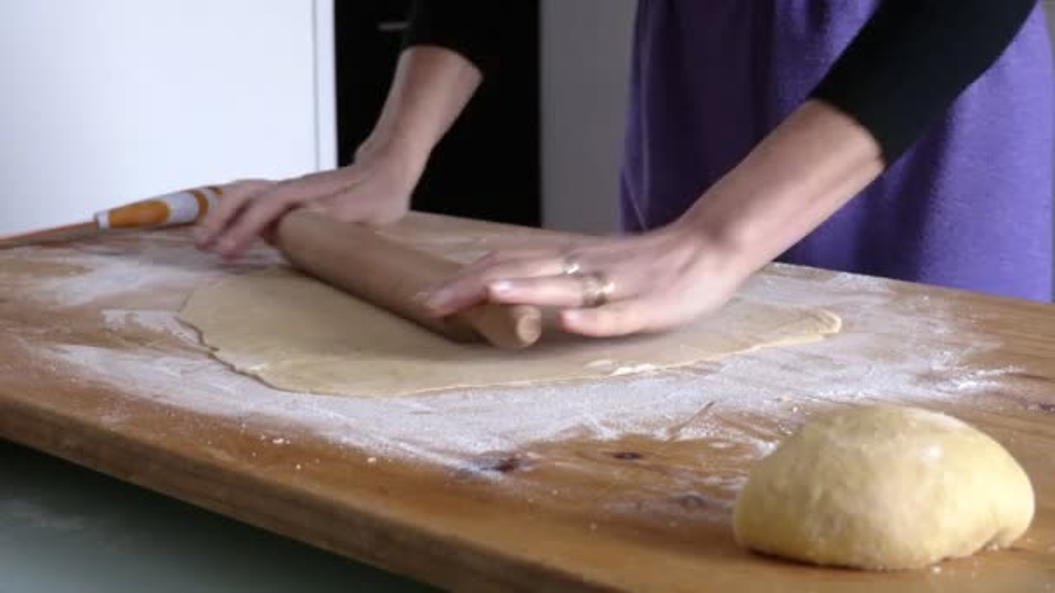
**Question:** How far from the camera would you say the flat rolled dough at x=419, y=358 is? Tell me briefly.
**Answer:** About 1.24 m from the camera.

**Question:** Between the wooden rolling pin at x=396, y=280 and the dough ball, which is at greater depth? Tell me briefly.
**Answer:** Farther: the wooden rolling pin

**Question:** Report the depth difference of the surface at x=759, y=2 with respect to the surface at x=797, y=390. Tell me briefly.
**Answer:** The surface at x=759, y=2 sits 0.34 m further back.

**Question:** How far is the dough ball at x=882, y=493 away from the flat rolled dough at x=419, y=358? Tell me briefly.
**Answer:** The distance is about 0.39 m.

